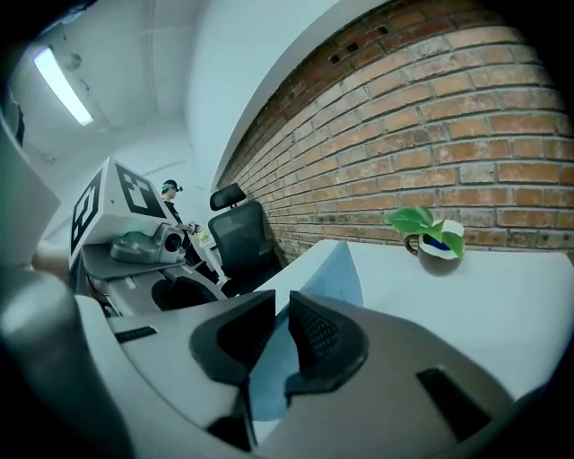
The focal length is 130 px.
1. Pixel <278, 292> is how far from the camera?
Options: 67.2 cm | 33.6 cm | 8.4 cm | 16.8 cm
33.6 cm
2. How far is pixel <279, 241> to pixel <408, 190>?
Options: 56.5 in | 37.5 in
37.5 in
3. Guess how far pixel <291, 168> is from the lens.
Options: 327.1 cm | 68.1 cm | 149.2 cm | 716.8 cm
68.1 cm
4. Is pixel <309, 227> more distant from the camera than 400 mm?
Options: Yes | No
Yes
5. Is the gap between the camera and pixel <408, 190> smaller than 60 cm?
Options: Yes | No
Yes
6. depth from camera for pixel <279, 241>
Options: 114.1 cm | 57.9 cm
114.1 cm
